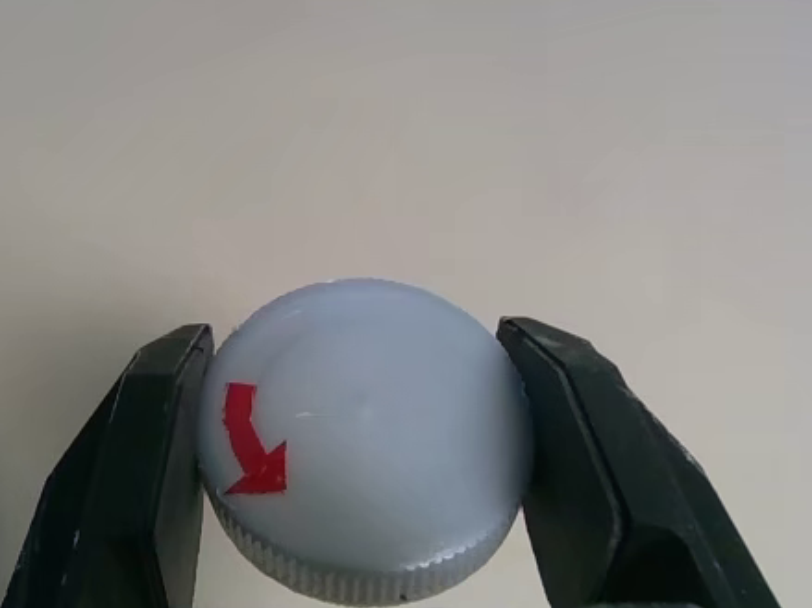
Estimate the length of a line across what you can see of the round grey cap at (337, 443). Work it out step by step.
True span ≈ 4.9 cm
Edges: (198, 443), (529, 443)
Span in the image = 529 − 198 = 331 px
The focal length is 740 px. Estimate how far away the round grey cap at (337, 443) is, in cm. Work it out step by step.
Depth = focal length × true span / span in the image = 740 × 4.9 / 331 = 11.0 cm
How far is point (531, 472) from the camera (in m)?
0.107
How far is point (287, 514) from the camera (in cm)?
10.0
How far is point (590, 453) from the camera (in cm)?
8.9
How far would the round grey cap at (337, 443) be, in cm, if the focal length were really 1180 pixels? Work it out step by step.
Depth = focal length × true span / span in the image = 1180 × 4.9 / 331 = 17.5 cm
